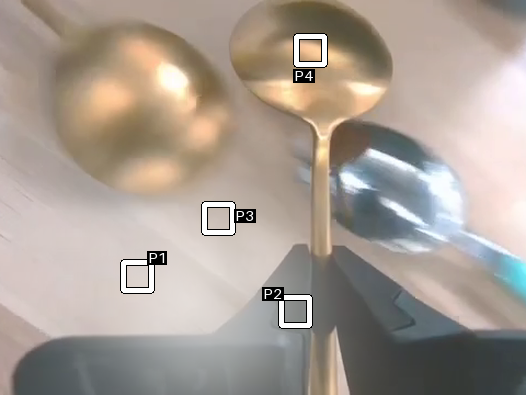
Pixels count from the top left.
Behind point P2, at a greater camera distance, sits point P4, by 4.2 cm.
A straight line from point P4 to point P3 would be 6.1 cm long.
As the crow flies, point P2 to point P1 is 7.0 cm.
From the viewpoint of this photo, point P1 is 11.8 cm away.
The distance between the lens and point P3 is 12.1 cm.
